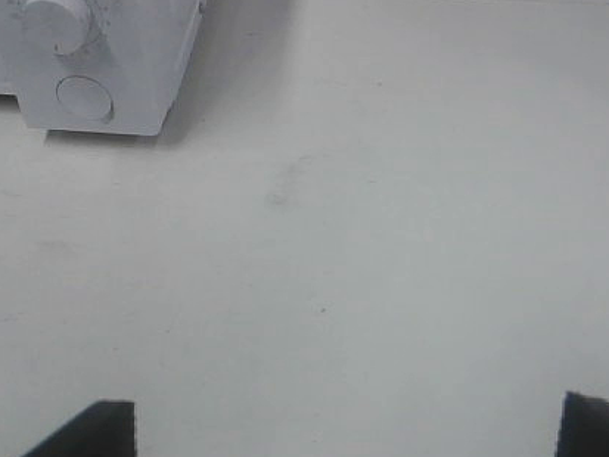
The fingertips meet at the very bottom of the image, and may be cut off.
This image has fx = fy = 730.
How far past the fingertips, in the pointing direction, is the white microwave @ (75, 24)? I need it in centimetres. 35.6 centimetres
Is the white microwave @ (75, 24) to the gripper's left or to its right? left
